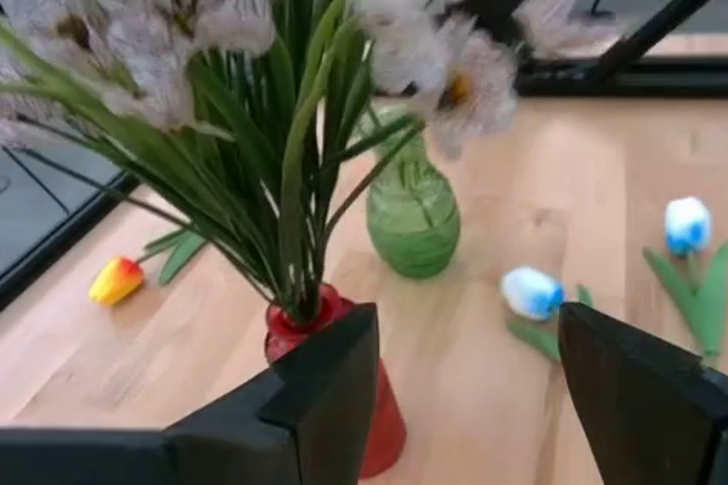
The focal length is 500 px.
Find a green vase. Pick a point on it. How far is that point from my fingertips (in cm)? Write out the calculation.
Where the fingertips would meet: at (469, 333), depth ≈ 11.0 cm
Green vase: at (413, 212), depth ≈ 37.1 cm
Ahead = object depth − fingertip depth = 37.1 − 11.0 = 26.1 cm
Right of the fingertips ≈ -1.7 cm
Down from the fingertips ≈ -4.4 cm
Total distance = √(ahead² + right² + down²) = √(26.1² + (-1.7)² + (-4.4)²) = 26.5 cm
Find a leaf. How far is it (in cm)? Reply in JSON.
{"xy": [175, 261], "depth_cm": 47.2}
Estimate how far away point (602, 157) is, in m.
0.501
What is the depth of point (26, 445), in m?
0.035
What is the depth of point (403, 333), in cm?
37.7
